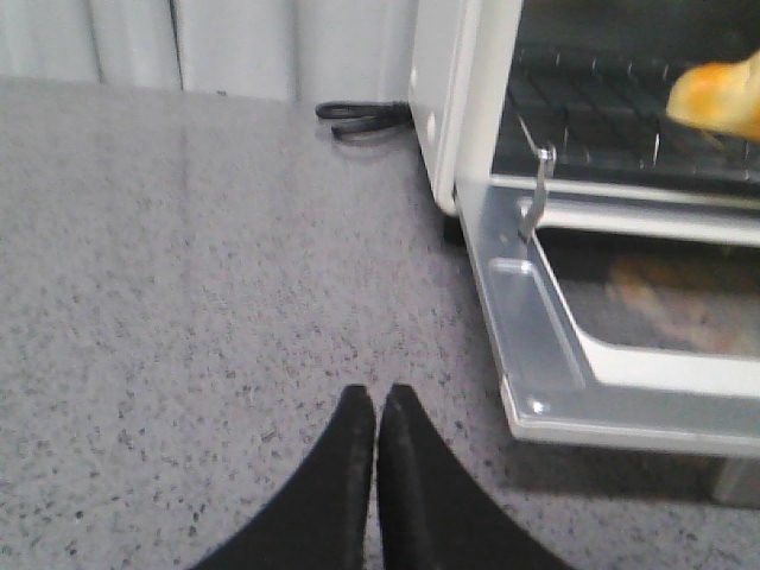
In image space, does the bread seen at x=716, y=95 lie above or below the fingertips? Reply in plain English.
In the photo, the bread seen at x=716, y=95 is above the fingertips.
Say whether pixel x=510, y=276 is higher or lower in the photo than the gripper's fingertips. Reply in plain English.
In the photo, pixel x=510, y=276 appears higher than the gripper's fingertips.
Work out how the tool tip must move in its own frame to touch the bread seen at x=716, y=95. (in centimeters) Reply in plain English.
Reaching the bread seen at x=716, y=95 means the fingers travel 16.0 cm to the right, 4.8 cm up and 18.6 cm forward.
